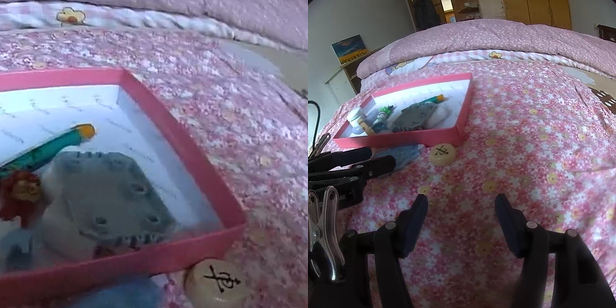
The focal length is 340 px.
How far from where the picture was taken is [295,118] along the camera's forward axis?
394 mm

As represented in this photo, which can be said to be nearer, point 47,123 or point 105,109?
point 47,123

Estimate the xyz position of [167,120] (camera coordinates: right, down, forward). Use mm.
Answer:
(10, -23, 231)

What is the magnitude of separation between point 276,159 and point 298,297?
0.14 meters

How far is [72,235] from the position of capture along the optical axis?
0.13 m

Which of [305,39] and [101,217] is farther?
[305,39]

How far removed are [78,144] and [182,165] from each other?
0.219 ft

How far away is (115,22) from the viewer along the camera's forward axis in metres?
0.60

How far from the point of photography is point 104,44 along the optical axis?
0.47m

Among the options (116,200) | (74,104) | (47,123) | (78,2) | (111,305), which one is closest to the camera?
(111,305)

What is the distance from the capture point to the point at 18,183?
0.536 feet

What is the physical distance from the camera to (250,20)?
0.72 metres

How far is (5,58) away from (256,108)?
11.04 inches

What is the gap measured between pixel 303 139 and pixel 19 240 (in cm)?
31.4

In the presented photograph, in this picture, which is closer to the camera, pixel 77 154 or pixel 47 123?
pixel 77 154

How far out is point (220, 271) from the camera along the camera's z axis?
163mm

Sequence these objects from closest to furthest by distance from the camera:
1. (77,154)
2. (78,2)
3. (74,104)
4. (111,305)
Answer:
(111,305), (77,154), (74,104), (78,2)

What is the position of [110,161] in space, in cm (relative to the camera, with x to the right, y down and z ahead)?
(-2.2, 0.4, 17.6)

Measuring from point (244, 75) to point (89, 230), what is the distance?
1.289ft

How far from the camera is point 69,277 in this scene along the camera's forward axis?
0.12m

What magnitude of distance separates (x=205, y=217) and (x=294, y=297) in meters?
0.07

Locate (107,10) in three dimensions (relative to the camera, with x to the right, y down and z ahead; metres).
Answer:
(-0.069, -0.268, 0.583)

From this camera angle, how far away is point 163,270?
157 millimetres
